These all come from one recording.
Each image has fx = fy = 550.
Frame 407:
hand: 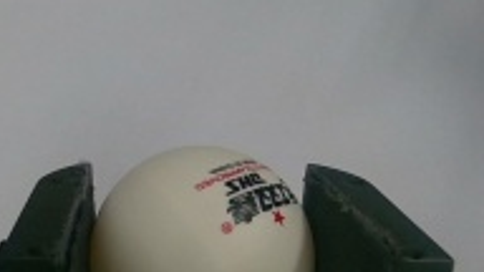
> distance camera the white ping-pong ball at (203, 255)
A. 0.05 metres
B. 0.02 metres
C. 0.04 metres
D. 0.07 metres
D
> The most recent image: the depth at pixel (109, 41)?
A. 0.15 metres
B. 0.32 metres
B
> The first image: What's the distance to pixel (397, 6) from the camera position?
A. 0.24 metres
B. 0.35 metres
B
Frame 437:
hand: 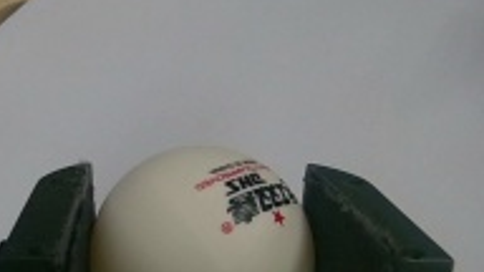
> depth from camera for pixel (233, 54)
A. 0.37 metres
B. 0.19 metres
A
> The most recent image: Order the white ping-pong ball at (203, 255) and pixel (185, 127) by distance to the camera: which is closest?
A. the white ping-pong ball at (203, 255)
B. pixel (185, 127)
A
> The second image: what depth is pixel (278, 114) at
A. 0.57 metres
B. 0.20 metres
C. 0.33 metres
C
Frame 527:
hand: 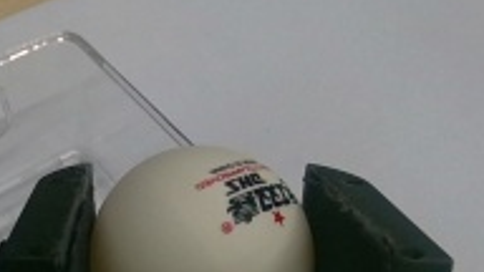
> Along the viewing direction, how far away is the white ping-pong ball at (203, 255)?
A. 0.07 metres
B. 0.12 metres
A
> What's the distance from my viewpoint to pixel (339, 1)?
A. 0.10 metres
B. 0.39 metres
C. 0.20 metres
B
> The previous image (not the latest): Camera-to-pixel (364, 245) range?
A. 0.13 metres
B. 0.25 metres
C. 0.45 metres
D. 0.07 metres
D
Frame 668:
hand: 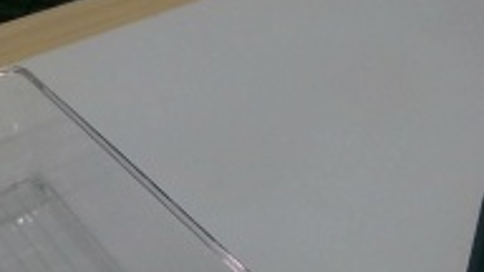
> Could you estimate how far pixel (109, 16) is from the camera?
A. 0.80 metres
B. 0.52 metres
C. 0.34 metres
B
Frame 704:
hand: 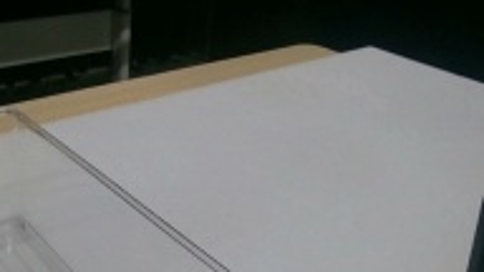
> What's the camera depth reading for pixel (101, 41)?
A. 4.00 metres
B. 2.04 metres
B
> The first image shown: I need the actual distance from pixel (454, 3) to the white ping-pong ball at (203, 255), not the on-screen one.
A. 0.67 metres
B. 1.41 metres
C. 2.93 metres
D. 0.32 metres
D
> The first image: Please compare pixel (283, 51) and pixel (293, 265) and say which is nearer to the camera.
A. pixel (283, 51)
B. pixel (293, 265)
B
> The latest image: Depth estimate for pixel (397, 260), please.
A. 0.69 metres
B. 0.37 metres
B
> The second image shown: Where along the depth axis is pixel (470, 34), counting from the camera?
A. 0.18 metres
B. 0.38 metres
B
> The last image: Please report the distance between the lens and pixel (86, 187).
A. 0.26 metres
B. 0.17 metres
A
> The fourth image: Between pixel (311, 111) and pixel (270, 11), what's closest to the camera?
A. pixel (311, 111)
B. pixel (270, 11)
A
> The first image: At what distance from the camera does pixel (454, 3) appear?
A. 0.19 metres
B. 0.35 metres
B
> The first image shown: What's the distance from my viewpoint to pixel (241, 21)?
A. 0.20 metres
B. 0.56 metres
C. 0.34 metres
C
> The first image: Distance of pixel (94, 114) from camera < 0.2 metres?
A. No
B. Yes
A
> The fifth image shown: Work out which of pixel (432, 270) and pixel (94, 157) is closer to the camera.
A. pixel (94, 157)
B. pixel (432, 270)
B
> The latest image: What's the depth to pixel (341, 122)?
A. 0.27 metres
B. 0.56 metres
B
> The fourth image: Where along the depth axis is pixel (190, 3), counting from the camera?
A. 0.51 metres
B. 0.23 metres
A
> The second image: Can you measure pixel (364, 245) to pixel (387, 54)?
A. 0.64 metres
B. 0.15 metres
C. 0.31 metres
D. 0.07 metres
C
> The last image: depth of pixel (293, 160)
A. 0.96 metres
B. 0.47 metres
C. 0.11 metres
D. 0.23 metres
B
